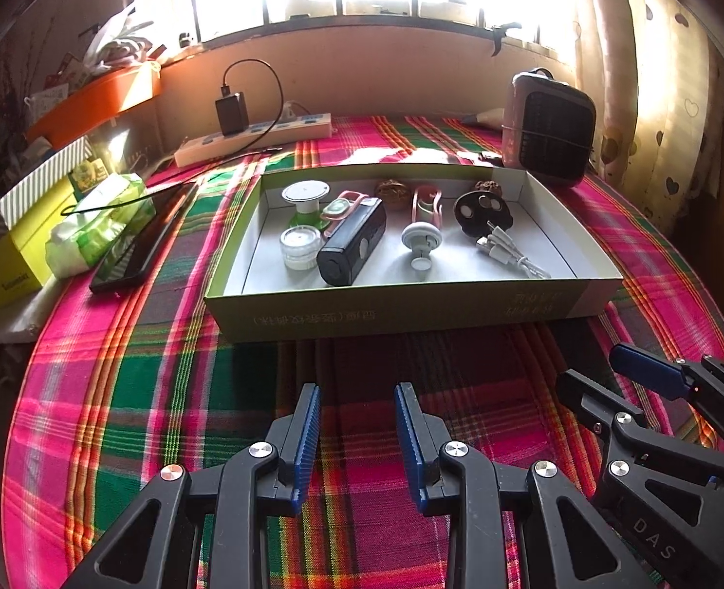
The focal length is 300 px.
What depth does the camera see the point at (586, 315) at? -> 0.157 meters
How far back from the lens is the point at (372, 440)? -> 0.119 meters
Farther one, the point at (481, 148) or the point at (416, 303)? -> the point at (481, 148)
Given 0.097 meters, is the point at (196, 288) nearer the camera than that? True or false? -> false
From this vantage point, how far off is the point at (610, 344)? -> 0.145 meters
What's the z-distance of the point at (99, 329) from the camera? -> 0.164 meters
